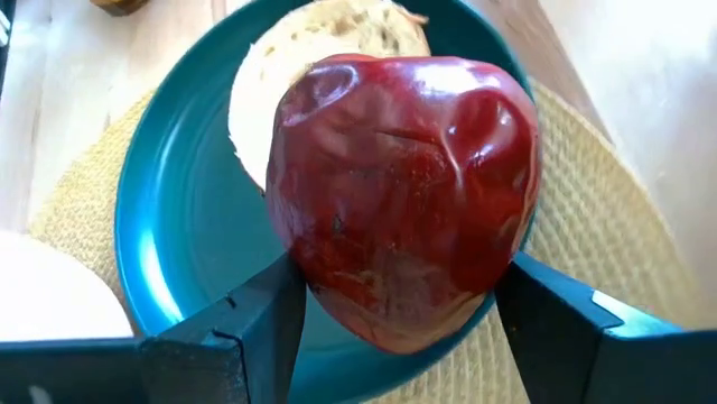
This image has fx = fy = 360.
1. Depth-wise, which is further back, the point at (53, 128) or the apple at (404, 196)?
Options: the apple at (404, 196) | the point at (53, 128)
the point at (53, 128)
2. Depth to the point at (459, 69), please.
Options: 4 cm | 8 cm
8 cm
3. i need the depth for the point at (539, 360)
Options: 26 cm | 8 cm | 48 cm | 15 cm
8 cm
